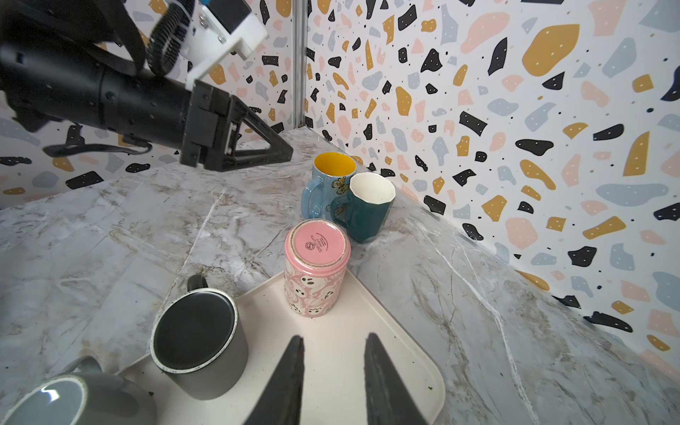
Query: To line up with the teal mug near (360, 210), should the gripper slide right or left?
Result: right
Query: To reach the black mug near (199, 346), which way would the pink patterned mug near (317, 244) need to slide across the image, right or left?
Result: left
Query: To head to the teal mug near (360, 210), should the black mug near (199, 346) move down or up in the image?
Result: up
